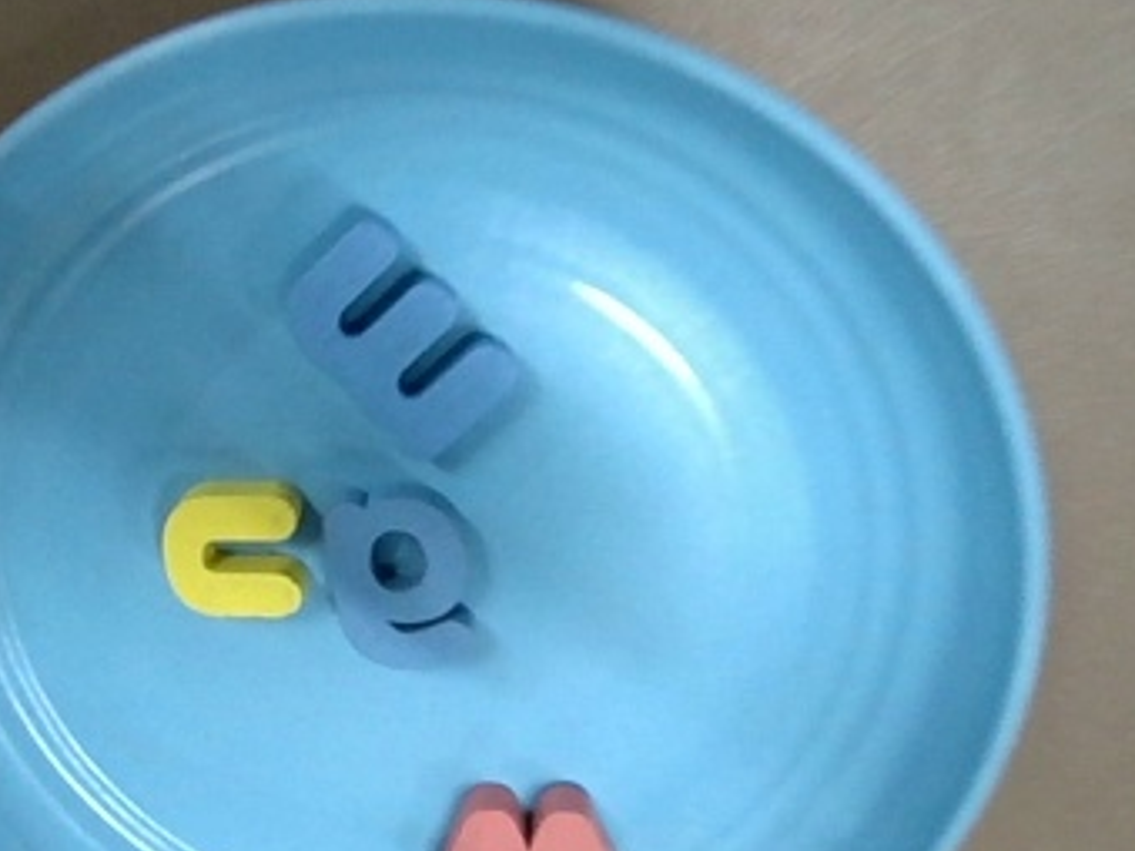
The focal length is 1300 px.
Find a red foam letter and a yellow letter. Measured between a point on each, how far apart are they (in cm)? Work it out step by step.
Red foam letter: pixel (490, 845), depth ~ 24.3 cm
Yellow letter: pixel (215, 581), depth ~ 22.7 cm
Offset in the image plane ~ 7.1 cm
Depth offset = 24.3 - 22.7 = 1.6 cm
Straight-line distance = sqrt(offset in the image plane**2 + depth offset**2) = sqrt(7.1**2 + 1.6**2) = 7.3 cm
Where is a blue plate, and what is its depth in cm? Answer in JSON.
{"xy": [751, 504], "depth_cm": 21.8}
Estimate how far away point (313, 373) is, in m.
0.217
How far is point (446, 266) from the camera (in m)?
0.209
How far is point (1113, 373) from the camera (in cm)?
21.1
